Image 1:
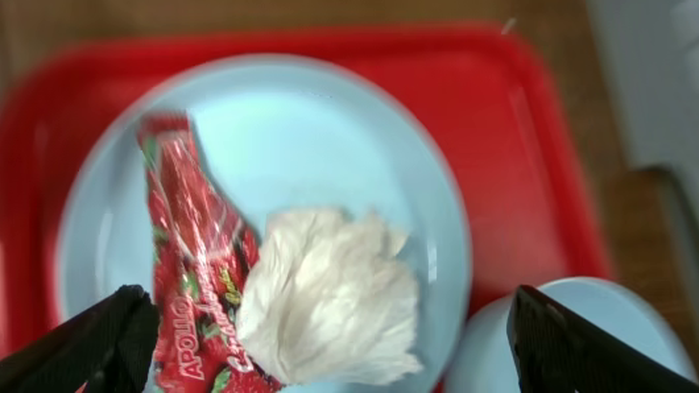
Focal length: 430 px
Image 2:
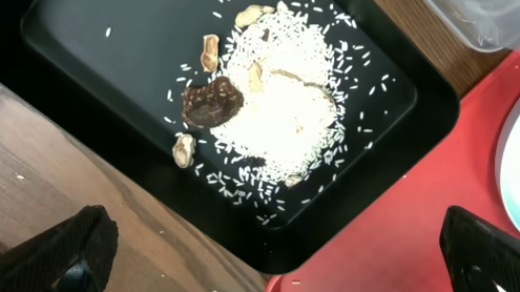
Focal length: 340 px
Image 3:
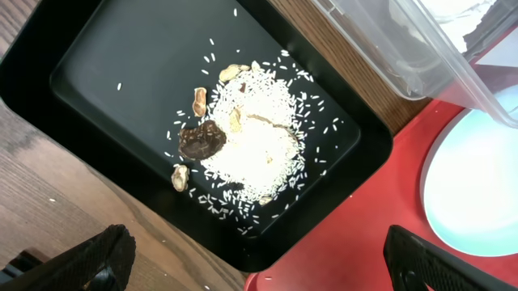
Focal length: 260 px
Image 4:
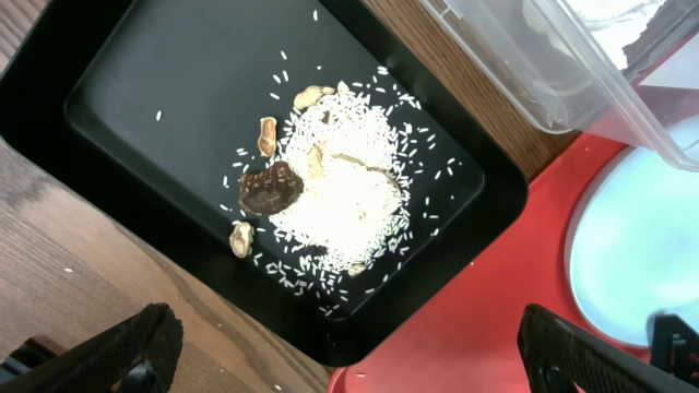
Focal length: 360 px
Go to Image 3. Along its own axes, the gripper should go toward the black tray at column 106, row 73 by 5.2 in to the left and 1.1 in up.
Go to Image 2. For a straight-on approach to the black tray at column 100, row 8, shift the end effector 4.8 in to the left and 1.1 in up.
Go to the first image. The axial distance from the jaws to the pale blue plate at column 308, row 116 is 5.6 in.
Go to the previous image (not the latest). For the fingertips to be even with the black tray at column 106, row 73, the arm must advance 6.3 in.
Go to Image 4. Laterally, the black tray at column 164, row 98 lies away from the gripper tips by 4.7 in to the left.
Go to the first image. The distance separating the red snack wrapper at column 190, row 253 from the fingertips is 4.8 in.
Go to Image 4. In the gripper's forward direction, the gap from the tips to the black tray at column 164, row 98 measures 6.3 in.
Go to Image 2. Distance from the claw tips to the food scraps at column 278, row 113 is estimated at 6.0 in.
